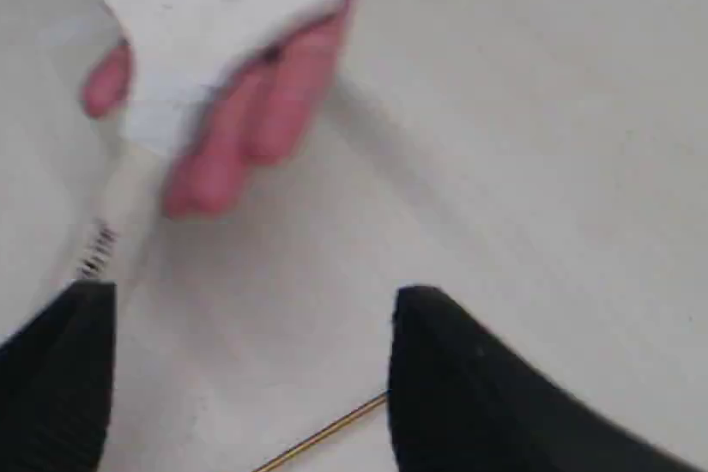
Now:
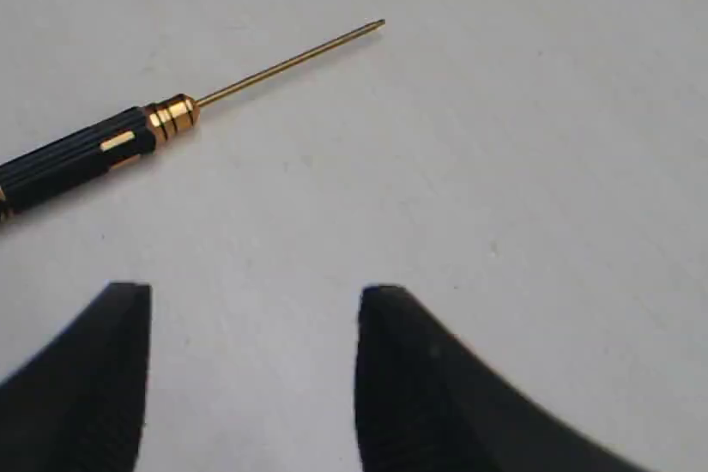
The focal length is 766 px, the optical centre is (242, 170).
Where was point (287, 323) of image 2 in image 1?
out of view
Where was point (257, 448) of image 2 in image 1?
out of view
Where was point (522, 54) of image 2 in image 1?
hidden
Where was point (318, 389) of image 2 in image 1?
out of view
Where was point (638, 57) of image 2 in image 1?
[677, 403]
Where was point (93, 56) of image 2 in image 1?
[134, 425]
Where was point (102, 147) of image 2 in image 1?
out of view
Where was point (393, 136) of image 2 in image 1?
out of view
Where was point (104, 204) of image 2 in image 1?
out of view
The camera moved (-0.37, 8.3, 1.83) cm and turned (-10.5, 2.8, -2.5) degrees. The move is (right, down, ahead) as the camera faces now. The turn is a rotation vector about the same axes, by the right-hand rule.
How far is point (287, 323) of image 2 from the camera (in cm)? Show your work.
Match in image 1: out of view, so can't triangulate
Depth by eye ≈ 24.2 cm
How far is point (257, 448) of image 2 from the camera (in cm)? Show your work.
Match in image 1: out of view, so can't triangulate
Depth by eye ≈ 22.5 cm
